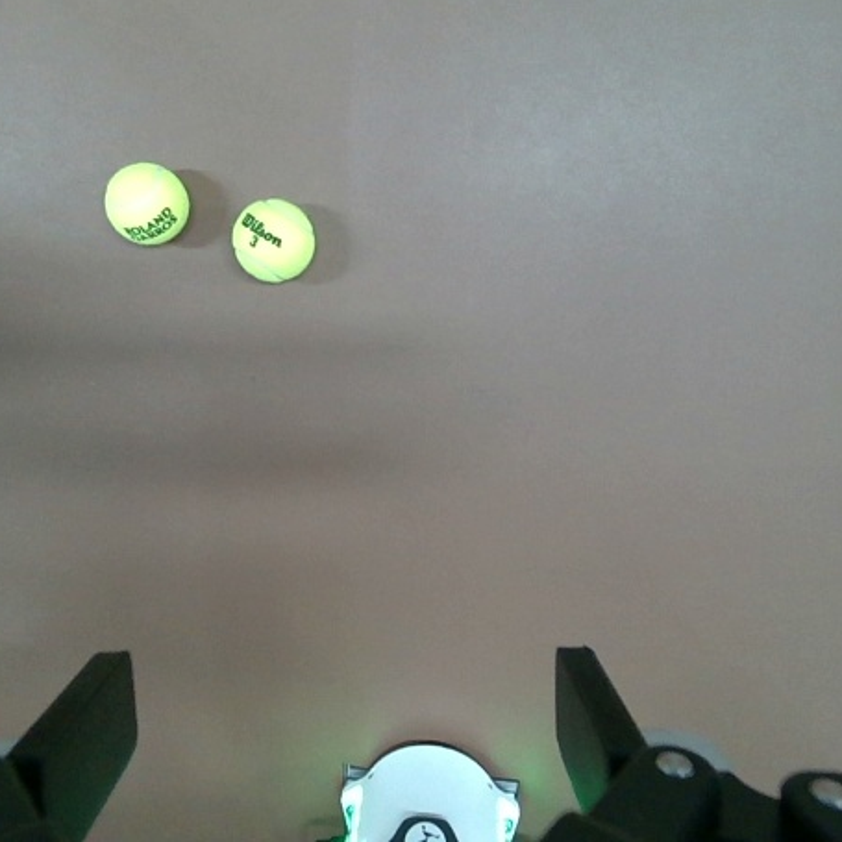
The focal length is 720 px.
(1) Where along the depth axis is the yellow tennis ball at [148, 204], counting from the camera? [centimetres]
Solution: ~58.5 cm
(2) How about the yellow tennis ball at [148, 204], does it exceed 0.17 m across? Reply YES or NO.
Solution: NO
